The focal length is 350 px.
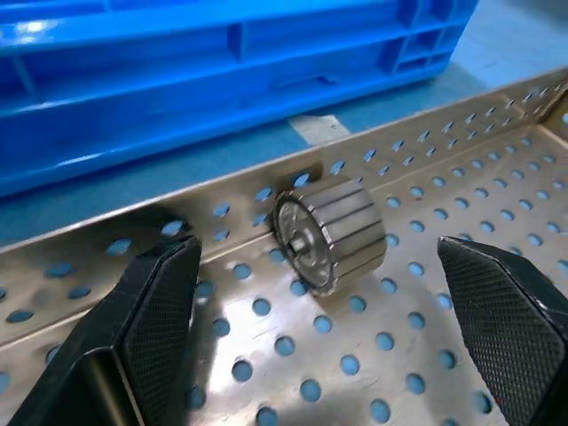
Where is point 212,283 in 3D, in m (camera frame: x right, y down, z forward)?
(-0.022, 0.023, 0.115)

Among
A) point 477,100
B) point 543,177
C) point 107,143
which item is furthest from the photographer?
point 543,177

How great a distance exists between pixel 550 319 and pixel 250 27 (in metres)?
0.116

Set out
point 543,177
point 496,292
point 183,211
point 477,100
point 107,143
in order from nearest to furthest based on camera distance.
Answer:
point 496,292
point 183,211
point 107,143
point 477,100
point 543,177

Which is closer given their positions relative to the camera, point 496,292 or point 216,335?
point 496,292

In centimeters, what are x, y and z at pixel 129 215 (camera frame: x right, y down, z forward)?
(-3.8, 0.0, 8.7)

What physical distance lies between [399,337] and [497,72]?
0.217m

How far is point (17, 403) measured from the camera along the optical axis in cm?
8.7

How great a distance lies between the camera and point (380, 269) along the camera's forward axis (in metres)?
0.128

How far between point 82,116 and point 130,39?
0.032 metres

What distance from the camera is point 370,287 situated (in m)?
0.123

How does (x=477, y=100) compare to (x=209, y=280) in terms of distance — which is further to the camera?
(x=477, y=100)

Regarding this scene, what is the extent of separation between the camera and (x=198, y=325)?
0.107 meters

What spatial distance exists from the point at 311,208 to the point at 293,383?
52 millimetres

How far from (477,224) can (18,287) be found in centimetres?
16.4

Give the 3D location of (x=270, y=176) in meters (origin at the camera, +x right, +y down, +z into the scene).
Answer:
(-0.002, -0.011, 0.107)

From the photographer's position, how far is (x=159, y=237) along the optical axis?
0.099 metres

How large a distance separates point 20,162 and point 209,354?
84 mm

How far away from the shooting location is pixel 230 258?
121 millimetres

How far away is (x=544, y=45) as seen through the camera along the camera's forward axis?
0.279 meters

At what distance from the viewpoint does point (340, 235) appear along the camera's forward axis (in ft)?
0.325

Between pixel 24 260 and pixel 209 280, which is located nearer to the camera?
pixel 24 260

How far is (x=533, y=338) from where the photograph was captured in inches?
2.52
